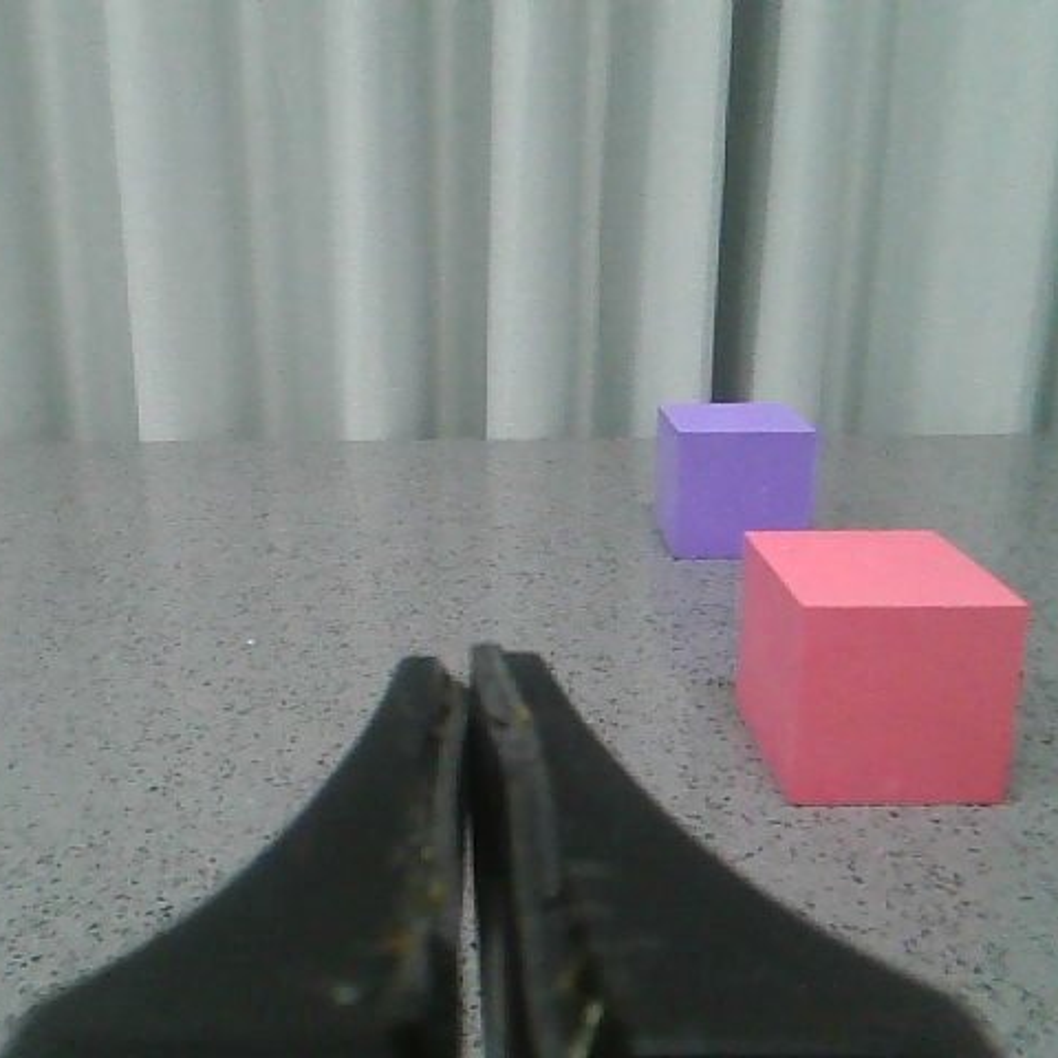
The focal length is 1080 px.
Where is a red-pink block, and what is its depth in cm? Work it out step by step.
Location: (882, 644)
Opposite edges: (739, 667), (1019, 667)
Span in the image = 1019 - 739 = 280 px
Real span ≈ 8.1 cm
Depth = focal length · real span / span in the image = 1080 · 8.1 / 280 = 31.2 cm
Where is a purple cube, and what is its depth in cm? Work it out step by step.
Location: (735, 463)
Opposite edges: (734, 555), (738, 403)
Span in the image = √((738 - 734)² + (555 - 403)²) = 152 px
Real span ≈ 7.4 cm
Depth = focal length · real span / span in the image = 1080 · 7.4 / 152 = 52.6 cm
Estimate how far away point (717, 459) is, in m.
0.482
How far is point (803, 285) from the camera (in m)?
0.697
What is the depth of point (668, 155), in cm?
68.0
